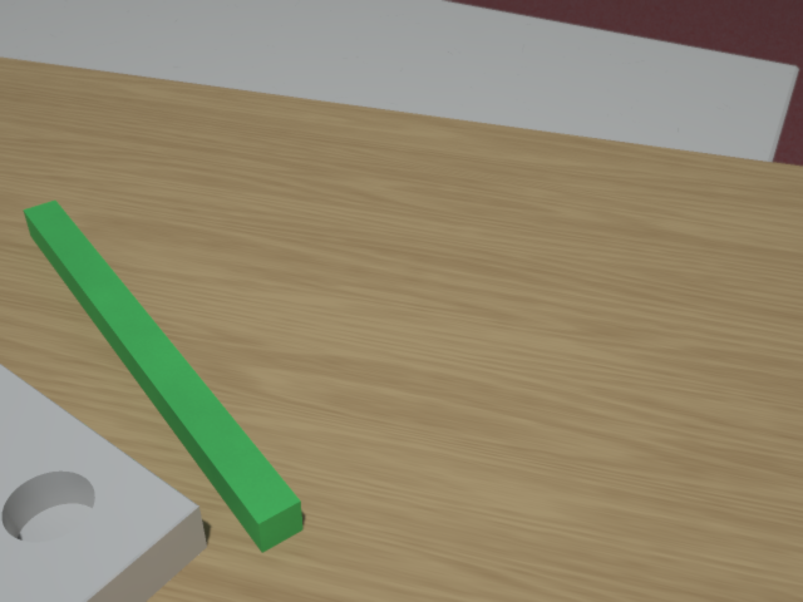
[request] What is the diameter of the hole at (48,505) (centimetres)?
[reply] 2.3 cm.
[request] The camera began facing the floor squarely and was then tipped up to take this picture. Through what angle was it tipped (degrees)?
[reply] 52 deg.
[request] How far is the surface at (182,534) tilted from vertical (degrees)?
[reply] 0 deg.
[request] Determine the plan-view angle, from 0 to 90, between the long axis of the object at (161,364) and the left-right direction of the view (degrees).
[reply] 53 deg.
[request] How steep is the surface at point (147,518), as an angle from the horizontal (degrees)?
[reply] 0 deg.
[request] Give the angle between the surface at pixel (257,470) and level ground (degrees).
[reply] 0 deg.
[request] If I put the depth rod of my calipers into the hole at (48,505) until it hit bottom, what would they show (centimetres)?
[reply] 1.4 cm.
